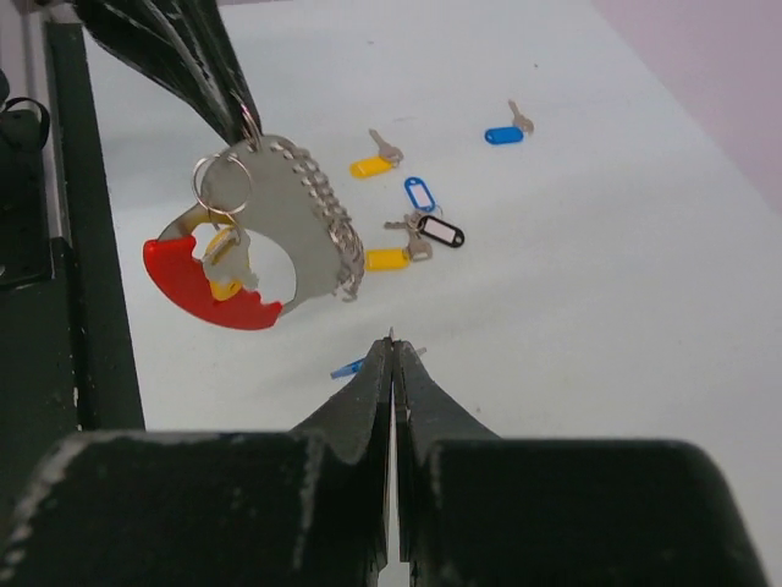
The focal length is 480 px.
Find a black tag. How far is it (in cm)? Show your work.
Location: (433, 226)
Edges: (419, 220), (463, 242)
Span in pixels = √((463 - 419)² + (242 - 220)²) = 49 px
Physical span ≈ 4.8 cm
Distance = focal length × physical span / span in pixels = 480 × 4.8 / 49 = 47.0 cm
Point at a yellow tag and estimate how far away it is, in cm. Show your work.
Location: (373, 165)
Edges: (350, 172), (388, 162)
Span in pixels = √((388 - 350)² + (172 - 162)²) = 39 px
Physical span ≈ 4.2 cm
Distance = focal length × physical span / span in pixels = 480 × 4.2 / 39 = 51.7 cm
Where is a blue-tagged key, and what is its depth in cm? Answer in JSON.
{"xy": [506, 135], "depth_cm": 54.9}
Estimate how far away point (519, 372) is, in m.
0.41
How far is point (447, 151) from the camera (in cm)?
52.7
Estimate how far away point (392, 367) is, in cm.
11.7
